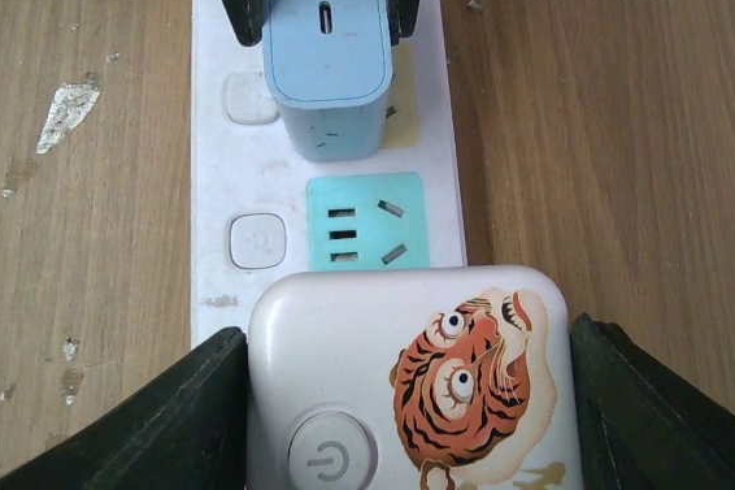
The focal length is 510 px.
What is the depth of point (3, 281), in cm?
15.7
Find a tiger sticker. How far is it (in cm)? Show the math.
Position in the image: (474, 385)
Opposite edges: (393, 398), (552, 379)
Size in pixels = sqrt((552 - 393)^2 + (398 - 379)^2) = 160 px
Actual size: about 2.7 cm
Distance from the camera = focal length * actual size / size in pixels = 510 * 2.7 / 160 = 8.6 cm
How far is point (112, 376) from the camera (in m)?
0.156
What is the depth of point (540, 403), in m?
0.085
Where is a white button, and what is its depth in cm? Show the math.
Position in the image: (329, 454)
Opposite edges: (288, 451), (372, 451)
Size in pixels = 372 - 288 = 84 px
Actual size: about 1.3 cm
Distance from the camera = focal length * actual size / size in pixels = 510 * 1.3 / 84 = 7.9 cm
